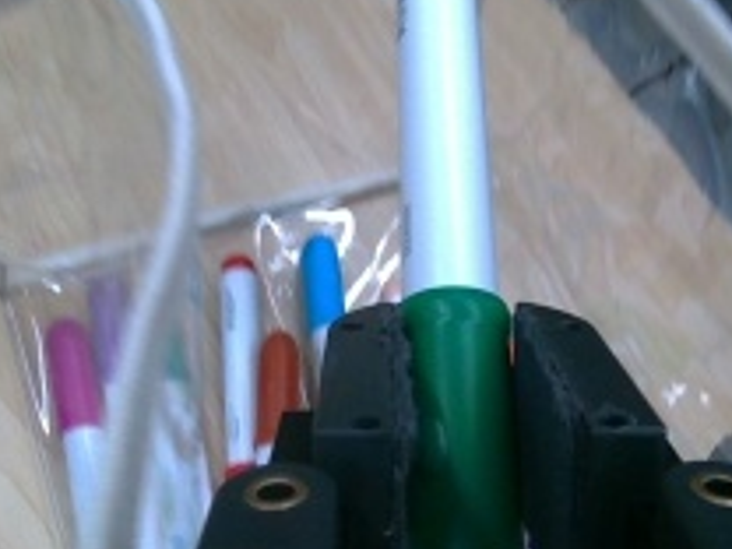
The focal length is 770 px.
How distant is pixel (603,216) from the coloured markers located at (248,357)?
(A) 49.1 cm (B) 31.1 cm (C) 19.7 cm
C

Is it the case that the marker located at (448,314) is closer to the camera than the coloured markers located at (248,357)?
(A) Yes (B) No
A

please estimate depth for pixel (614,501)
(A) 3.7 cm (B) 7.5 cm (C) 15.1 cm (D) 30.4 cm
B

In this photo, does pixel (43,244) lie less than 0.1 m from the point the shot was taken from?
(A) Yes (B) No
B

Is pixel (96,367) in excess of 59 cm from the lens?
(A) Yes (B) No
B

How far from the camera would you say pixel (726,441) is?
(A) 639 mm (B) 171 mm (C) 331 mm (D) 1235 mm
C

